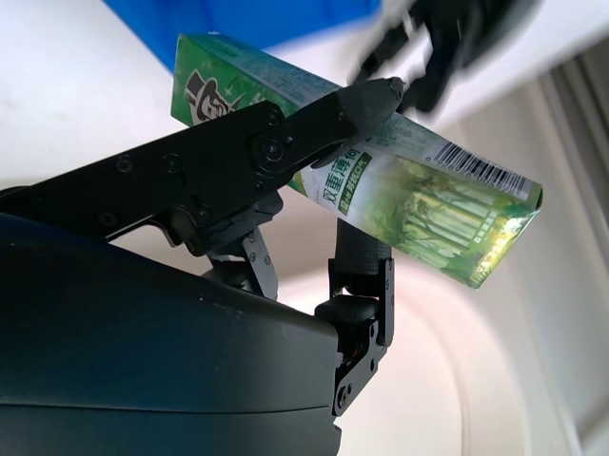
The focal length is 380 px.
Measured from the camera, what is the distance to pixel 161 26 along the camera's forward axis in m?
0.26

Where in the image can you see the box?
[419, 195]

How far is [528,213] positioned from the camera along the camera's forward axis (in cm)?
9.6
